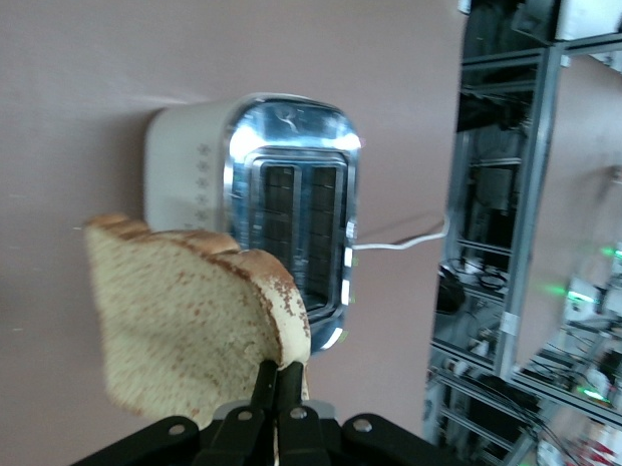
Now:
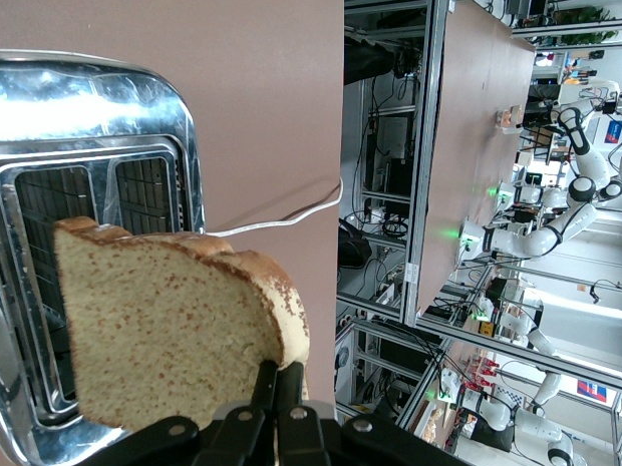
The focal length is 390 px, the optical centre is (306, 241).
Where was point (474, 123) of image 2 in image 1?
[587, 176]
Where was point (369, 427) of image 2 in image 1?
on the gripper
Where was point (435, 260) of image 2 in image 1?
[537, 314]
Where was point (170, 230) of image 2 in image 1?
[332, 221]
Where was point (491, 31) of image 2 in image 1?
[609, 84]
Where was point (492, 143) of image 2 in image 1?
[608, 199]
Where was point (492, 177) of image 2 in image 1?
[607, 236]
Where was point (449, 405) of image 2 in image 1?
out of view
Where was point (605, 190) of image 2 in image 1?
out of view
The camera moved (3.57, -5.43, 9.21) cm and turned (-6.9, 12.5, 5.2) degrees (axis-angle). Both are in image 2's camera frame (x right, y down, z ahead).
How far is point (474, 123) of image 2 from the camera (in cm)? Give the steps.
Same point in image 1: (587, 176)
Lens distortion: small
Without the rotation = (587, 176) rotated by (6.9, -12.5, -5.2) degrees = (472, 118)
Disparity in y = 118 - 123 = -5 px, too small to triangulate
Estimated depth: about 168.1 cm
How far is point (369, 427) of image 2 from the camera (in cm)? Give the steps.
Same point in image 1: it moves with the camera, so can't triangulate
Estimated depth: about 10.7 cm
